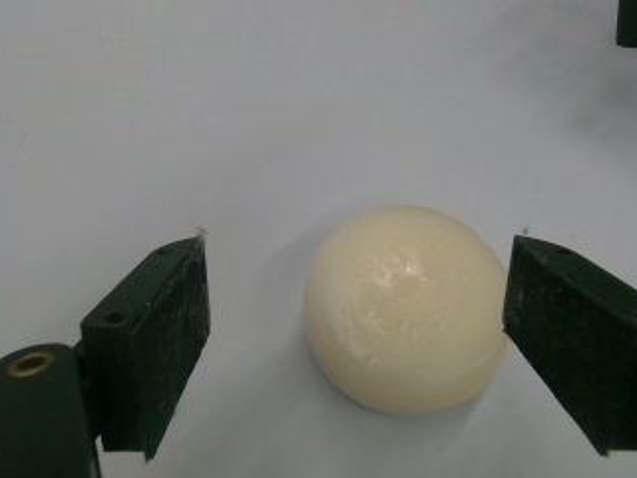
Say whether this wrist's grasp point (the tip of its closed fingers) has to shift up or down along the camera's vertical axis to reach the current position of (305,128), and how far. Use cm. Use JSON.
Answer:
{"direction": "up", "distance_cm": 6.2}

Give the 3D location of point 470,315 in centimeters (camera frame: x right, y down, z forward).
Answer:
(4.5, 2.3, 12.9)

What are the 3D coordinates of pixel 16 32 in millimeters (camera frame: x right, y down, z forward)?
(-172, -117, 242)

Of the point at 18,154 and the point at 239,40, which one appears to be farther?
the point at 239,40

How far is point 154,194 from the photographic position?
187 mm

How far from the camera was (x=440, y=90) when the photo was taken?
0.769 feet

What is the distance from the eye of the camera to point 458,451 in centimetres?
13.9

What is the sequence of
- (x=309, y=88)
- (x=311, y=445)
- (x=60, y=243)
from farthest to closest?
(x=309, y=88)
(x=60, y=243)
(x=311, y=445)

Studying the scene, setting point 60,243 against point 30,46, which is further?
point 30,46

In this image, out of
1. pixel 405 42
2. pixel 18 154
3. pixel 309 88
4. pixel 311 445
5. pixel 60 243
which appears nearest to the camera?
pixel 311 445

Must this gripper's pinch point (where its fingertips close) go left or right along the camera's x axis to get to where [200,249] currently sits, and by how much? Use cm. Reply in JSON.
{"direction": "left", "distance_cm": 3.4}

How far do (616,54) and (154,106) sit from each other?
27.1cm

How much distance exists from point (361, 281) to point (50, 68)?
21.0cm

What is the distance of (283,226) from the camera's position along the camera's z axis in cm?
18.2

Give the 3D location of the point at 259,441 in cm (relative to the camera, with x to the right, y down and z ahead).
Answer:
(-1.9, 6.4, 13.7)

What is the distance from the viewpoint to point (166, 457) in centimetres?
13.3

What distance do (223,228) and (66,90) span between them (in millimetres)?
121

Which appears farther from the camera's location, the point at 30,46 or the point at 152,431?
the point at 30,46

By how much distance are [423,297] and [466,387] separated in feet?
0.093

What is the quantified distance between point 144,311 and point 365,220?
3.52 inches

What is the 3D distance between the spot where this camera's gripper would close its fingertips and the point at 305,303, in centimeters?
3.1

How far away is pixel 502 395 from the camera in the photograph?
0.149 m

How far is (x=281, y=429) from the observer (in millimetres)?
139

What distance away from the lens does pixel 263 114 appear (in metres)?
0.217

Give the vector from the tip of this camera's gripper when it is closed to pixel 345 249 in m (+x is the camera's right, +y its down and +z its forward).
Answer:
(0.000, -0.004, 0.025)

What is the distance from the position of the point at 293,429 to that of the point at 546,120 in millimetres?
197

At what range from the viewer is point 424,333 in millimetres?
124
